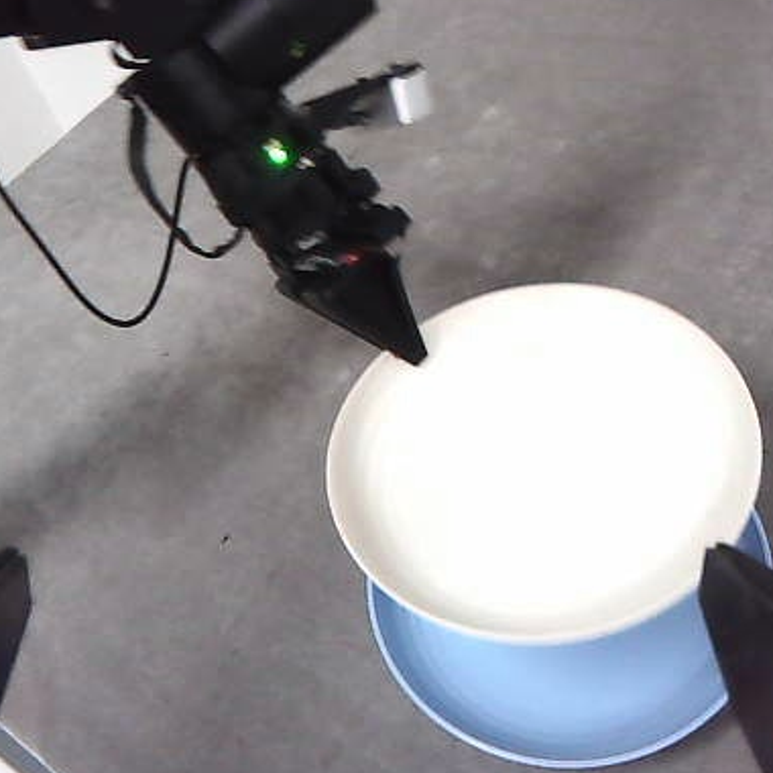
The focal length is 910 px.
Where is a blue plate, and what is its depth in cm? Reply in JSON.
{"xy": [613, 698], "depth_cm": 43.2}
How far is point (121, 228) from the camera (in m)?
0.80
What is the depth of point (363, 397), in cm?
48.1
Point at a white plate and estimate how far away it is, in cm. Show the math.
Position in the image: (531, 485)
Endpoints: (328, 463), (759, 463)
Apparent span = 759 - 328 = 431 px
Physical span ≈ 19.8 cm
Depth = focal length · physical span / apparent span = 910 · 19.8 / 431 = 41.8 cm
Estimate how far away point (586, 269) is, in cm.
62.1
